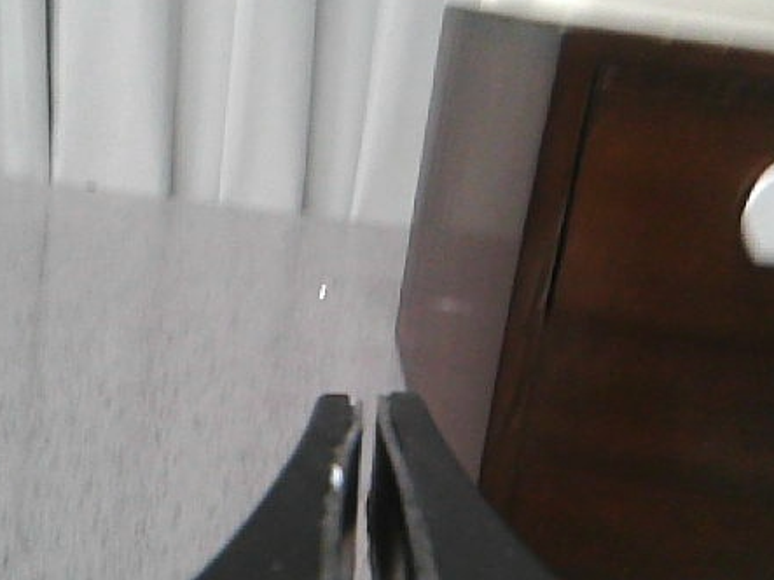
How far in the gripper's pointing direction does the drawer at (720, 336) lie beyond the fingertips? Reply in plain English.
Something like 159 mm.
How far left/right must the TCP travel to sit in line with the drawer at (720, 336)? Reply in plain English.
Roughly 119 mm to the right for the drawer at (720, 336).
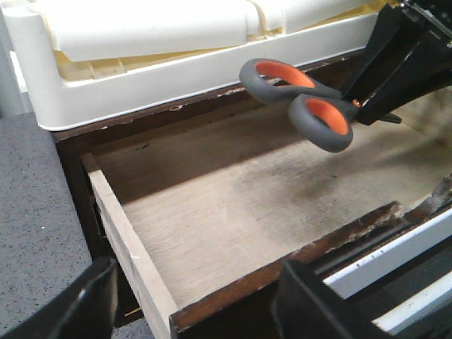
How far in the gripper's pointing direction does the open drawer at (260, 198) lie beyond the fingertips? Reply in plain English.
Something like 207 mm.
How far left/right must the TCP travel to sit in line with the open drawer at (260, 198)? Reply in plain English.
Roughly 57 mm to the right for the open drawer at (260, 198).
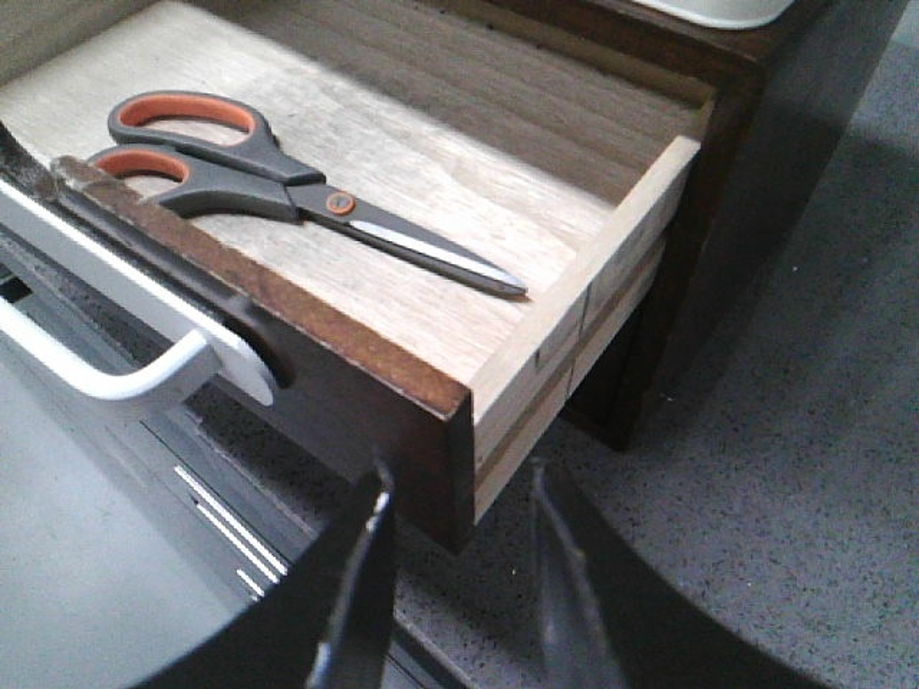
How far in the gripper's pointing direction does the scissors at (289, 178) lie beyond the fingertips? Reply in plain English.
Something like 182 mm.
How far left/right must the TCP travel to sit in line with the white bar handle at (109, 385)? Reply in plain English.
Roughly 90 mm to the left for the white bar handle at (109, 385).
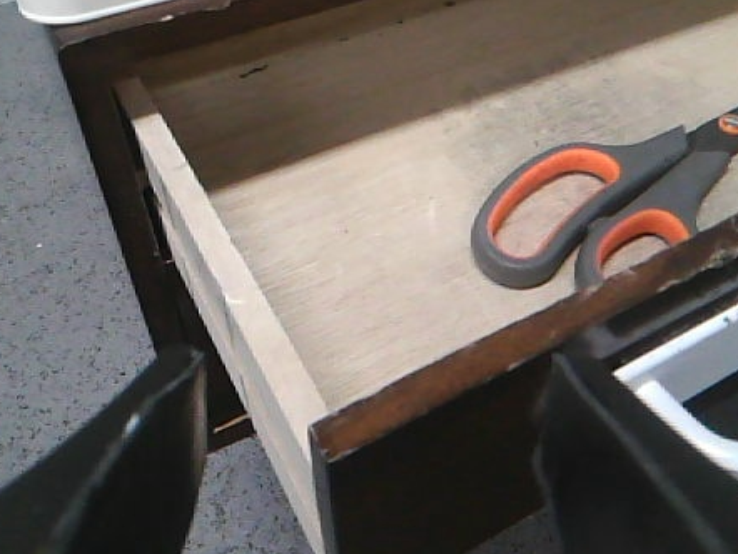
How far in the gripper's pointing direction does the drawer at (510, 347) lie beyond the fingertips? Reply in plain English.
Something like 50 mm.
How far left/right must the TCP travel to sit in line with the scissors at (626, 199)? Reply in plain English.
Roughly 96 mm to the right for the scissors at (626, 199).
